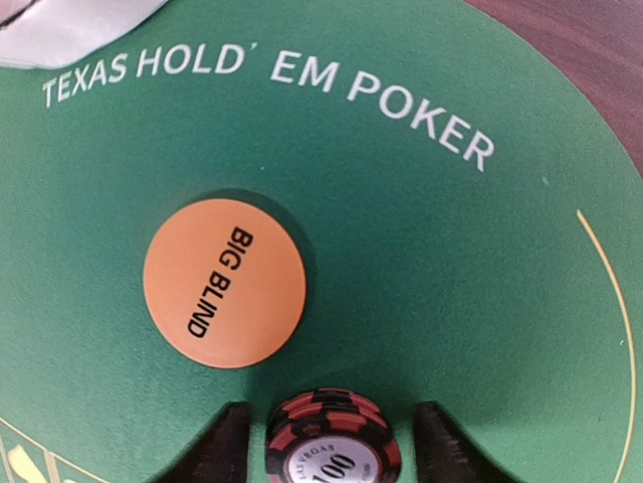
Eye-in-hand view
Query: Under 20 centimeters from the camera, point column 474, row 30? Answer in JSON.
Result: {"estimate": true}
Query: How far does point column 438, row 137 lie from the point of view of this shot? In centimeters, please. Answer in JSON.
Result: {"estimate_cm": 9.3}
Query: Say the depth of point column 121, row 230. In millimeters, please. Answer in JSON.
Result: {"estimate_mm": 95}
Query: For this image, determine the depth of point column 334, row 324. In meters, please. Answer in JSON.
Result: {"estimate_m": 0.095}
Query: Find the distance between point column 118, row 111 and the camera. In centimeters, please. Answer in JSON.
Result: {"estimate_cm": 9.4}
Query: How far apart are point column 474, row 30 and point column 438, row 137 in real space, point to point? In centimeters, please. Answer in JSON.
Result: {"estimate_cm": 4.3}
